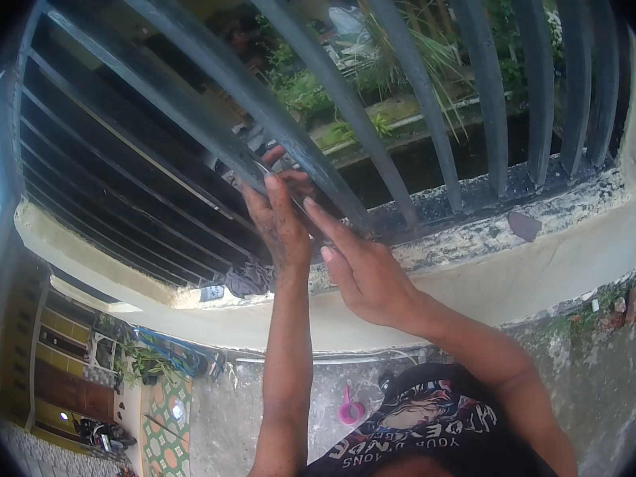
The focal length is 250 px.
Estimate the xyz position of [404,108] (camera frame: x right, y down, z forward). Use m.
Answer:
(0.470, -0.716, 1.150)

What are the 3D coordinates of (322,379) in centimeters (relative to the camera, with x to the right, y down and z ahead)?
(3.0, 100.8, 154.1)

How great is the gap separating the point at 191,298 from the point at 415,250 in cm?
56.5

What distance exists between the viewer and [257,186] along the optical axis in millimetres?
258

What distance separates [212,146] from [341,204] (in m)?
0.156

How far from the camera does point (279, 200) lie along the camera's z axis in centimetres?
22.7

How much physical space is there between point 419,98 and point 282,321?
4.260 ft

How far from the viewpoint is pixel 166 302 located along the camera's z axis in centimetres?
59.7

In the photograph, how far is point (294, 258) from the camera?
0.874 ft

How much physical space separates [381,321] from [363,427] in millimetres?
236

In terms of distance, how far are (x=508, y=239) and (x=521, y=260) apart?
0.168 feet

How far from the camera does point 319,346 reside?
1265mm

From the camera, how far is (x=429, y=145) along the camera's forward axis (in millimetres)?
1302

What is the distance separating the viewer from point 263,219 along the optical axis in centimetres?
25.9

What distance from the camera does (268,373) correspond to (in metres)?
0.323

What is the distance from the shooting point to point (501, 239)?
26.0cm

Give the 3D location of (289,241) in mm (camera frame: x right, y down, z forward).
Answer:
(-28, 3, 249)
